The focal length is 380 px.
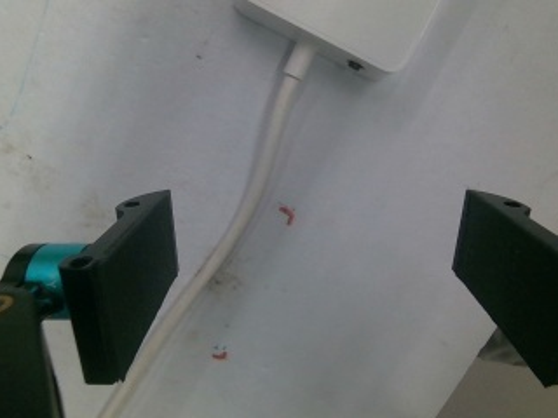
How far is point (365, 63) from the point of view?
0.166m

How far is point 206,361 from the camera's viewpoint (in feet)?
0.748

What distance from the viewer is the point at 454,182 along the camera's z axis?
0.671 ft

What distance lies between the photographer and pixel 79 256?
0.074 meters

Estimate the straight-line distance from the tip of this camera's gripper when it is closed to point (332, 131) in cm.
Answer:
9.9

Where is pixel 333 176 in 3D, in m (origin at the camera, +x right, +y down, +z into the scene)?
(0.030, -0.017, 0.204)

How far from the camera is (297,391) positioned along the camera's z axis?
233 mm

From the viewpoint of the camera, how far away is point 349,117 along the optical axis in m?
0.197

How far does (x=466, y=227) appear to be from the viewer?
0.110 m

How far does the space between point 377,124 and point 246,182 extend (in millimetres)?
75

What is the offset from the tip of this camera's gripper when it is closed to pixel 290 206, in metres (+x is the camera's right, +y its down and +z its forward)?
(-0.004, -0.009, 0.094)

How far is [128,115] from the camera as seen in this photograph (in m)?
0.195

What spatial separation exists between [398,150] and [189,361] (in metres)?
0.172

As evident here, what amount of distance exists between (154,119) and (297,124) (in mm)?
74

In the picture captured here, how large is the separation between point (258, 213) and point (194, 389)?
0.119 meters

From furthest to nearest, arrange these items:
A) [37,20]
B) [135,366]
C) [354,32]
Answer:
[135,366]
[37,20]
[354,32]

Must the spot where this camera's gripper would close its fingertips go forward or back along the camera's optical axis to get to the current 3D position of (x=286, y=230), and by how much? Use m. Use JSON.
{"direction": "forward", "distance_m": 0.097}

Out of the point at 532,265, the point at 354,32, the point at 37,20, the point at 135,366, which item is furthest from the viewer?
the point at 135,366

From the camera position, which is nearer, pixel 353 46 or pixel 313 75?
pixel 353 46

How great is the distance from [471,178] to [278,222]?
0.108 metres

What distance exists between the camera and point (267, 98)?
0.194 meters

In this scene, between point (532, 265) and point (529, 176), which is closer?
point (532, 265)

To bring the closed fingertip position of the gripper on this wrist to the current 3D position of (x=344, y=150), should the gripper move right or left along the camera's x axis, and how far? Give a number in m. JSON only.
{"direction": "right", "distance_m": 0.024}

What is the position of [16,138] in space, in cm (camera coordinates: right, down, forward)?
(-13.7, -3.7, 19.8)

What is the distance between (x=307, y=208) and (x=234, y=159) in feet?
0.156

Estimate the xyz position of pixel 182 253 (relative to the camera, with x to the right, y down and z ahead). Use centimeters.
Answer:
(-5.4, 2.5, 21.2)

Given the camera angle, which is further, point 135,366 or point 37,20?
point 135,366
